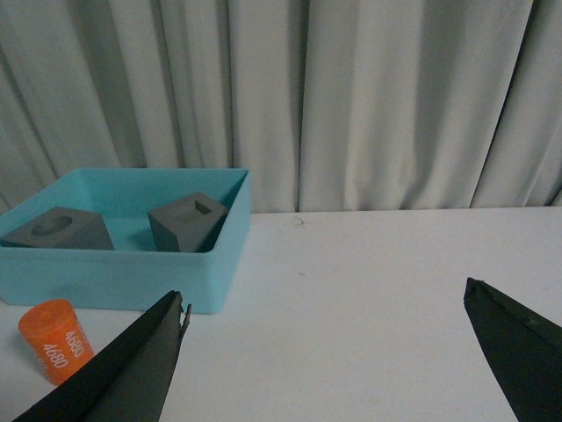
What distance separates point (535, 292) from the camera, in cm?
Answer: That's 47.0 cm.
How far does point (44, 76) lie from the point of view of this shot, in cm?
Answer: I'd estimate 51.7 cm.
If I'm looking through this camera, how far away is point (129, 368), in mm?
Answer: Roughly 71 mm.
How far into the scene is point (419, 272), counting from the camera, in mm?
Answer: Its depth is about 508 mm.
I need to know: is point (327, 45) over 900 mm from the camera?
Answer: nope
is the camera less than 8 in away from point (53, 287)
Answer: nope
